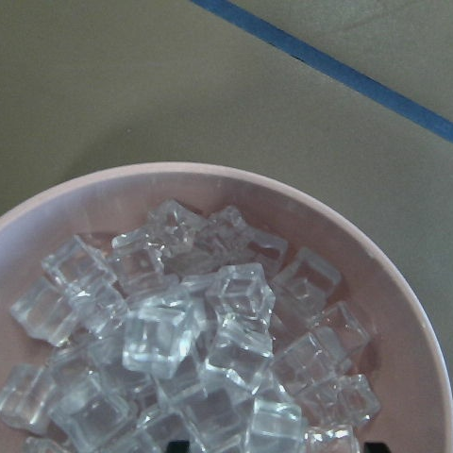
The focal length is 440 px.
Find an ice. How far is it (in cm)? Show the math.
Position in the image: (25, 398)
Endpoints: (15, 426), (33, 365)
Apparent span = √((33 - 15)² + (426 - 365)²) = 64 px
True span ≈ 2.8 cm
Depth = focal length · true span / apparent span = 440 · 2.8 / 64 = 19.2 cm
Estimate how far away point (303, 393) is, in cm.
19.8
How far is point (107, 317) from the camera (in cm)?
19.3
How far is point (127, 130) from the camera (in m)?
0.246
